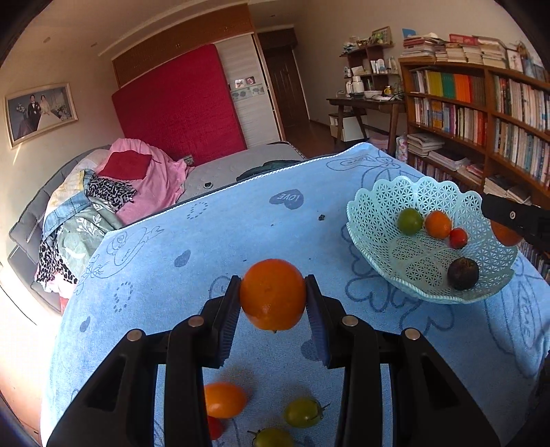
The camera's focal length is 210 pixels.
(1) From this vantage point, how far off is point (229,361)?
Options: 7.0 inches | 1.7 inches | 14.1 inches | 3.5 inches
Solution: 7.0 inches
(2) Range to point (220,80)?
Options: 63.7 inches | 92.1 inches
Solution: 92.1 inches
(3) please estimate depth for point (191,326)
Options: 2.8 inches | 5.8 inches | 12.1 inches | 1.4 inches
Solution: 2.8 inches
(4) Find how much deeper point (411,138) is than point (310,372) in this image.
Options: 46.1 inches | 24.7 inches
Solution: 46.1 inches
